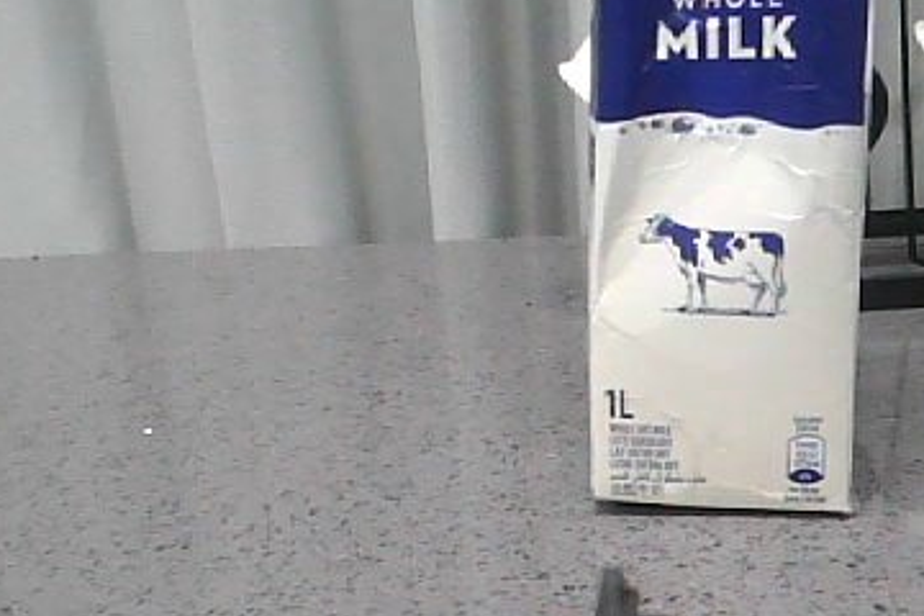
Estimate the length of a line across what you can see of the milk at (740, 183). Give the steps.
Real span ≈ 6.9 cm
Endpoints: (596, 183), (863, 183)
Span in the image = 863 − 596 = 267 px
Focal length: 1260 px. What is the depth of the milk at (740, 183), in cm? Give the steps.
Depth = focal length × real span ÷ span in the image = 1260 × 6.9 ÷ 267 = 32.6 cm
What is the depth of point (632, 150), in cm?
33.1
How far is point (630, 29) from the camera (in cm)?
32.2
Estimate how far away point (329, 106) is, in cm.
68.7
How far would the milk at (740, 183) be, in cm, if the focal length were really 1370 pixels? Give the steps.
Depth = focal length × real span ÷ span in the image = 1370 × 6.9 ÷ 267 = 35.4 cm
